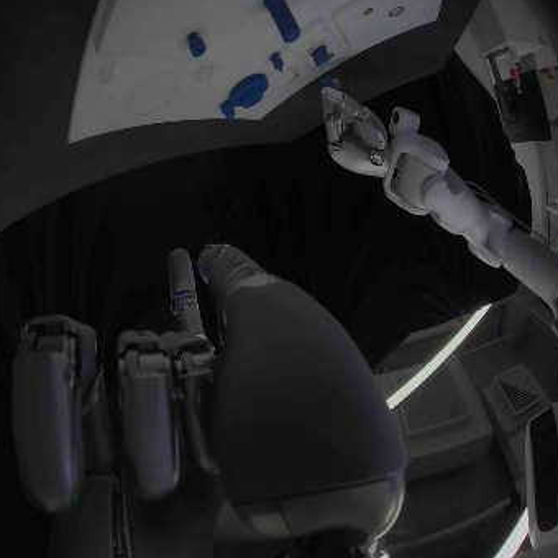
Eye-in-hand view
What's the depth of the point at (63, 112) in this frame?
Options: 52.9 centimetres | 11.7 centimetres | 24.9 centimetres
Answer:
11.7 centimetres
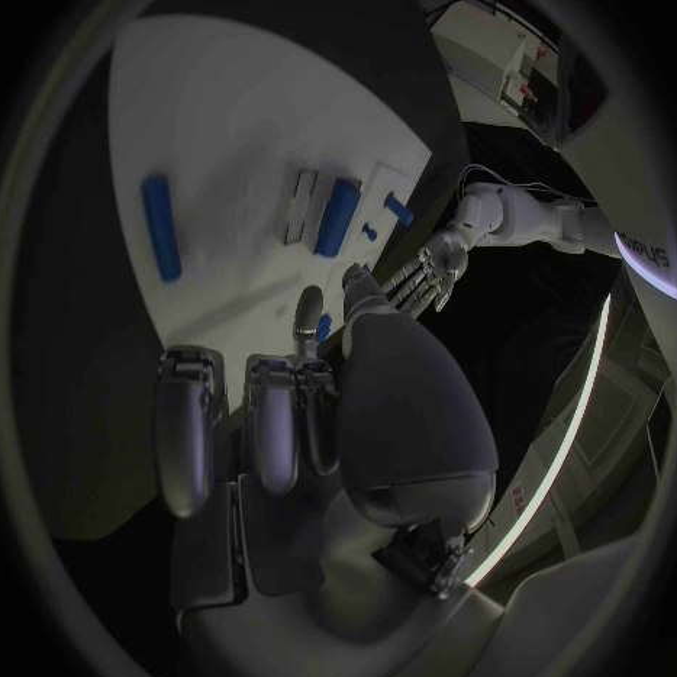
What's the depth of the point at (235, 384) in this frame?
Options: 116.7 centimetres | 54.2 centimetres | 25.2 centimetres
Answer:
25.2 centimetres
